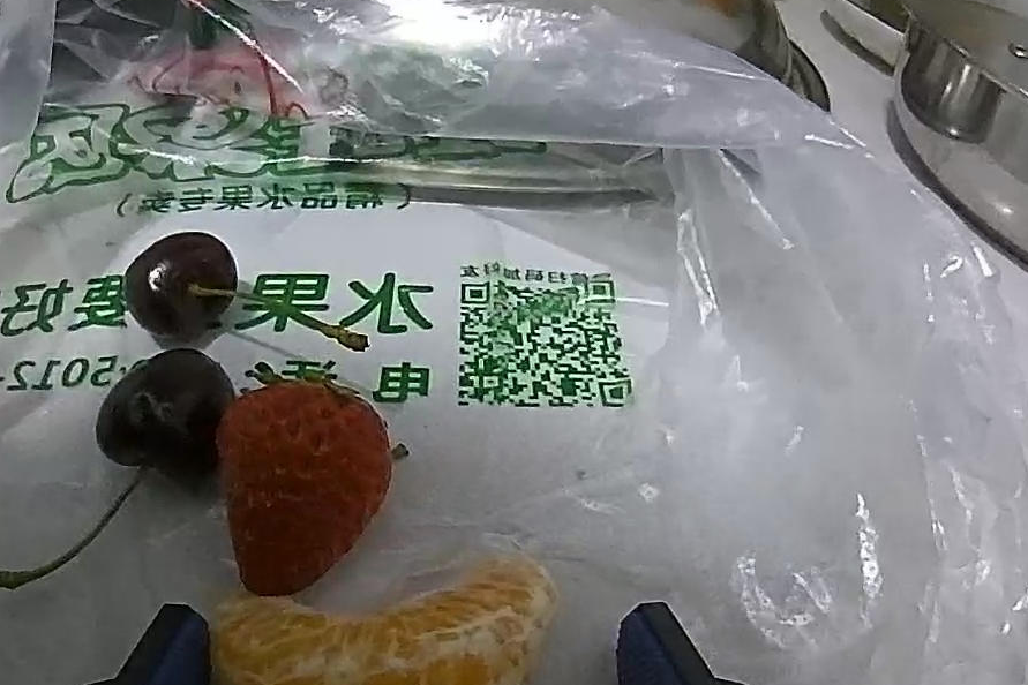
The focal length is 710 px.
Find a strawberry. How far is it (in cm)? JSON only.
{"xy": [305, 452], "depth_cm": 12.0}
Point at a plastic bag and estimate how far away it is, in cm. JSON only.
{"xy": [772, 426], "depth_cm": 13.3}
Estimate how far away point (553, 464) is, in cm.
14.8
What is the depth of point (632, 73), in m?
0.141
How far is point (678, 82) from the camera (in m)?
0.136
